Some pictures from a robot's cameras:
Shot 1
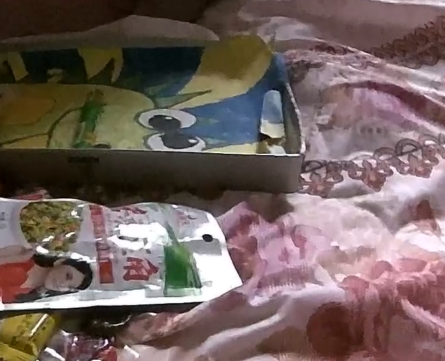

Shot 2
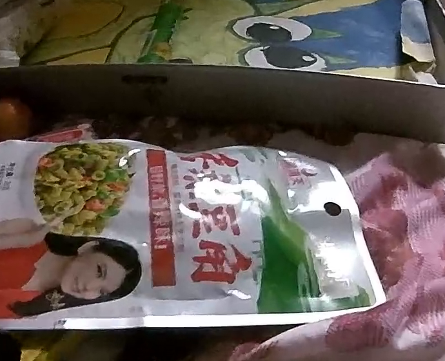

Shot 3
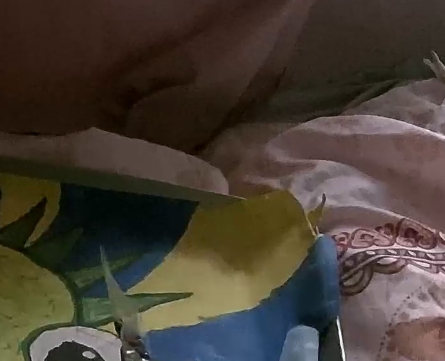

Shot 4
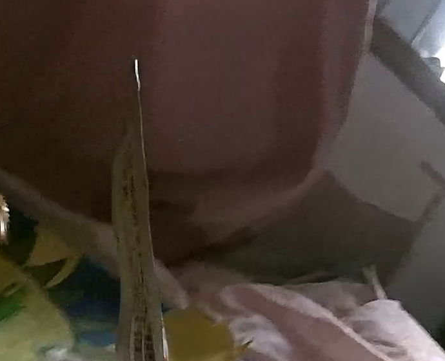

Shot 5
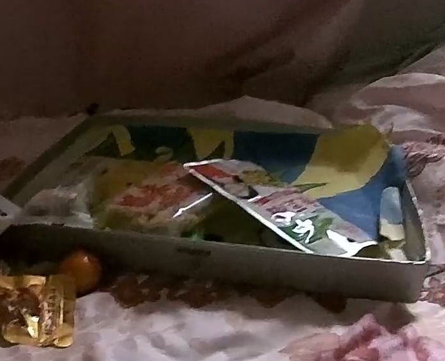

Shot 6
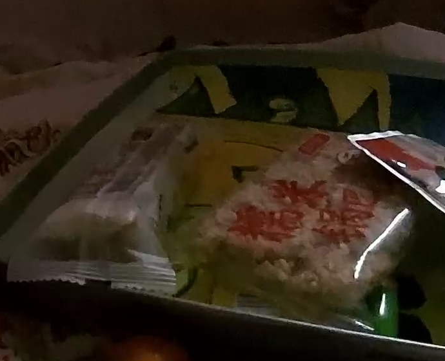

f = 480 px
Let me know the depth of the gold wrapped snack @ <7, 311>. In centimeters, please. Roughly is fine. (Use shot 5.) 29
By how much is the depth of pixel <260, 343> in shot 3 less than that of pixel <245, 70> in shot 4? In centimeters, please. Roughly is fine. 46
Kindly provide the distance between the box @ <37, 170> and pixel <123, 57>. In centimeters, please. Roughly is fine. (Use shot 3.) 27
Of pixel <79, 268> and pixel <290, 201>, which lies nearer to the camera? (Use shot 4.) pixel <79, 268>
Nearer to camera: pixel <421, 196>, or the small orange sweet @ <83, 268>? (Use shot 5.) small orange sweet @ <83, 268>
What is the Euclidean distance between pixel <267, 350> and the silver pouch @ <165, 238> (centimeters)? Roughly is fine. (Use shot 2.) 5
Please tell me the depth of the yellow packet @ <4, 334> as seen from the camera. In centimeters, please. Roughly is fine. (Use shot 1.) 22
